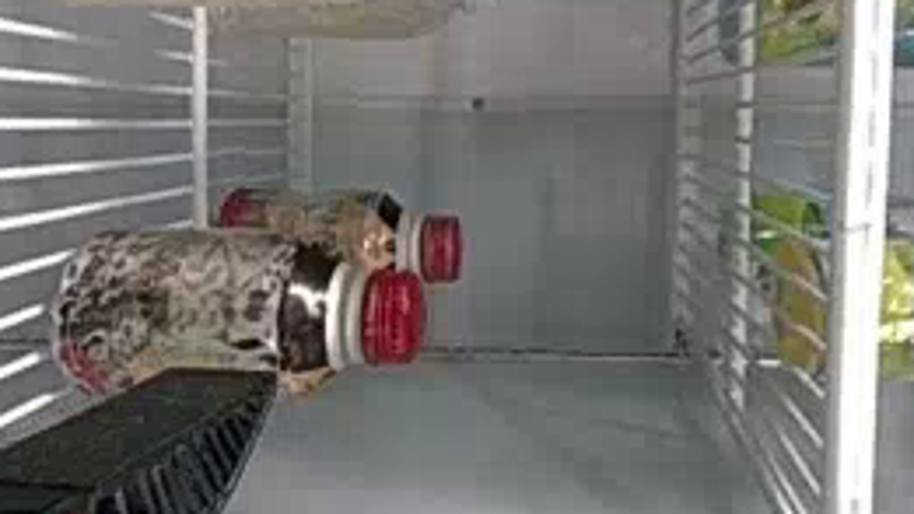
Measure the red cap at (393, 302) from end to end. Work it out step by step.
True size ≈ 3.5 cm
Edges: (393, 270), (393, 361)
Size in the image = 361 − 270 = 91 px
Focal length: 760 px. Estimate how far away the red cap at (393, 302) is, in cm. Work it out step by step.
Distance = focal length × true size / size in the image = 760 × 3.5 / 91 = 29.2 cm
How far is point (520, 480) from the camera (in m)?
0.362
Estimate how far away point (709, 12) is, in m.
0.514
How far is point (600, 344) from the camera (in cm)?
58.6
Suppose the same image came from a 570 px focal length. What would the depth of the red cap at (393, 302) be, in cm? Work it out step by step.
Distance = focal length × true size / size in the image = 570 × 3.5 / 91 = 21.9 cm
